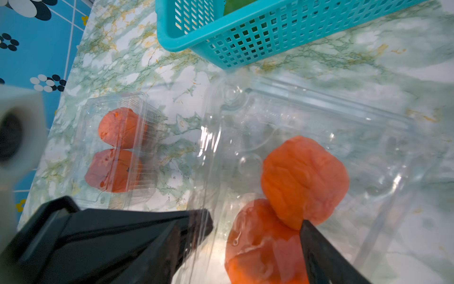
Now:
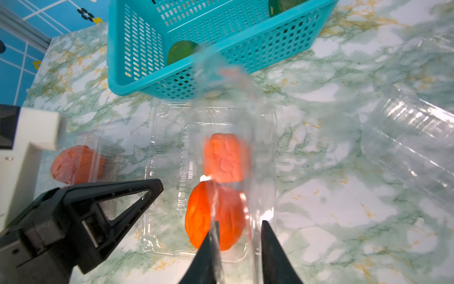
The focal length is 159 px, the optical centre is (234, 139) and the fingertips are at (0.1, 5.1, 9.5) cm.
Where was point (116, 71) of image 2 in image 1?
[167, 21]
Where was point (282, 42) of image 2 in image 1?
out of view
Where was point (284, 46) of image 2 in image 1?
out of view
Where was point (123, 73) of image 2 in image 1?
[173, 23]
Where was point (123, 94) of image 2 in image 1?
[174, 49]
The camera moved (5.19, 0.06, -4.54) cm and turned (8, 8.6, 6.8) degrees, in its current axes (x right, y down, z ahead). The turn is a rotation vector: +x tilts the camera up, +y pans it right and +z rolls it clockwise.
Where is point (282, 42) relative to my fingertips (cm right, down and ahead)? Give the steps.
Match in image 1: out of view, so can't triangulate
Estimated depth: about 24.1 cm
Right of the camera: about 7.1 cm
Down from the camera: about -13.6 cm
Offset = (right, down, depth) - fingertips = (7.1, -13.6, 24.1) - (0.1, 5.1, 9.5) = (7.0, -18.7, 14.6) cm
Is that point where the fingertips would close? no
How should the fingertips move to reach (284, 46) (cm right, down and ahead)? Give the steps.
Match in image 1: out of view, so can't triangulate
Estimated depth: about 25.3 cm
Right of the camera: about 7.8 cm
Down from the camera: about -13.7 cm
Offset = (right, down, depth) - fingertips = (7.8, -13.7, 25.3) - (0.1, 5.1, 9.5) = (7.7, -18.8, 15.8) cm
Is that point where the fingertips would close? no
